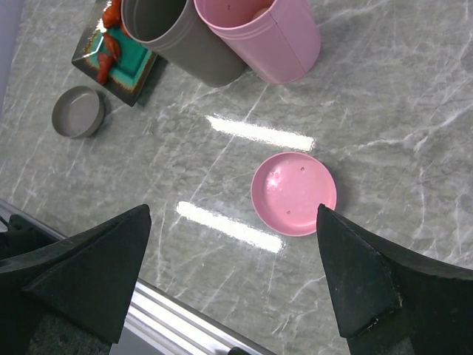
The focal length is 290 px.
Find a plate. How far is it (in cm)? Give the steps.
Location: (291, 183)
Opposite edges: (267, 223), (319, 161)
Size in pixels = √((319 − 267)² + (223 − 161)²) = 81 px
True size ≈ 10.9 cm
Depth = focal length × true size ÷ size in pixels = 290 × 10.9 ÷ 81 = 39.0 cm
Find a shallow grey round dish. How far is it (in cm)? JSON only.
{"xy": [77, 111], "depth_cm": 59.3}
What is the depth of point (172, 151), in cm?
49.9
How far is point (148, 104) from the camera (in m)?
0.528
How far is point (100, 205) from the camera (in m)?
0.567
